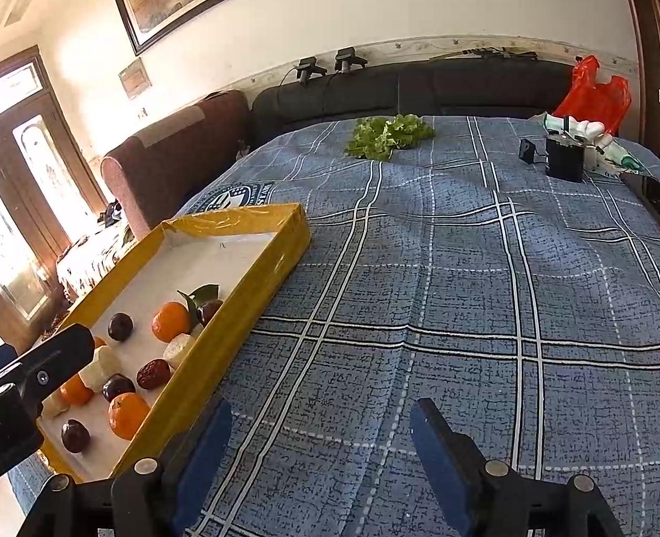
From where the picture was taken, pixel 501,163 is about 39.1 centimetres away.
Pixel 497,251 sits 25.8 centimetres from the camera.
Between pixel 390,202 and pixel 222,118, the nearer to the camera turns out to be pixel 390,202.
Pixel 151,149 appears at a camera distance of 122.9 centimetres.
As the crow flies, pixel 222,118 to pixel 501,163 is 162.0 centimetres.
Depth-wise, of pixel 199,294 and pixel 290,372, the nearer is pixel 290,372.
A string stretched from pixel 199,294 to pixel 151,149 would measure 129.6 centimetres.
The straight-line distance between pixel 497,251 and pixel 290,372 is 20.1 centimetres.
